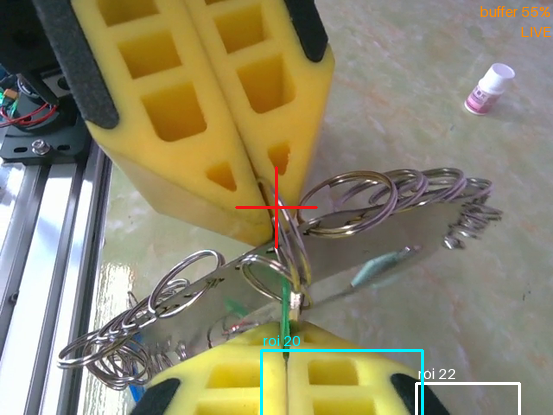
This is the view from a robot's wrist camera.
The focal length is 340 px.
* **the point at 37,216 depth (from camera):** 27.2 centimetres
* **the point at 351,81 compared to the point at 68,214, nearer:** the point at 68,214
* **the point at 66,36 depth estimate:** 6.4 centimetres
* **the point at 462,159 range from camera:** 34.9 centimetres
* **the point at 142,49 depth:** 6.5 centimetres
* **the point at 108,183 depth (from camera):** 29.6 centimetres
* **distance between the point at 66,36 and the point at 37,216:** 26.4 centimetres
